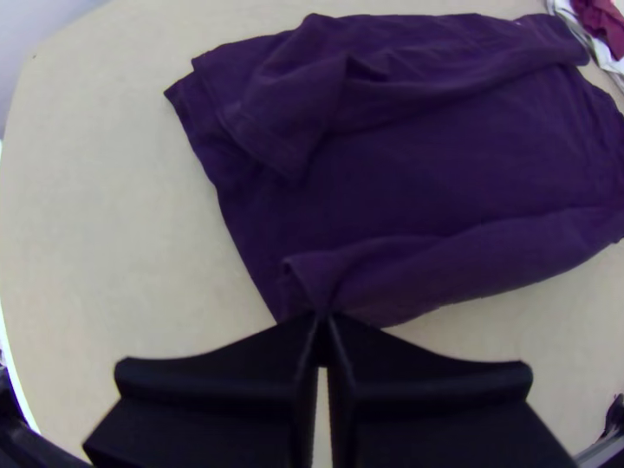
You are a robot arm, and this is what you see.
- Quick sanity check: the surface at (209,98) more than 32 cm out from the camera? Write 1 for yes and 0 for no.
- 0
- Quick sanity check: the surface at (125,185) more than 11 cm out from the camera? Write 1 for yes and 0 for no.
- 1
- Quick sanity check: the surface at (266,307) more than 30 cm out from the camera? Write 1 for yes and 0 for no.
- 0
